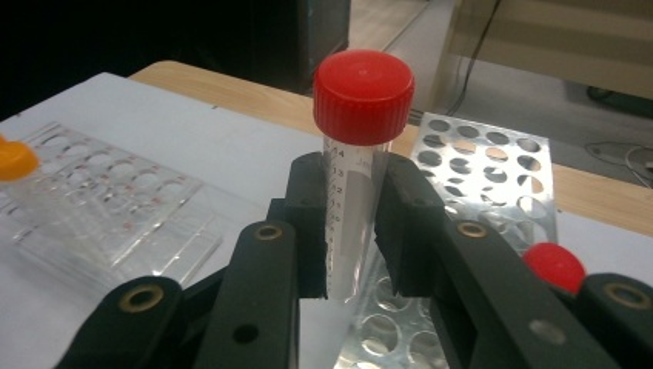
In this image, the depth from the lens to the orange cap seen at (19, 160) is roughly 6.9 in.
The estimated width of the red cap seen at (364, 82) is 0.7 in.
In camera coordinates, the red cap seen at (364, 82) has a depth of 2.4 in.
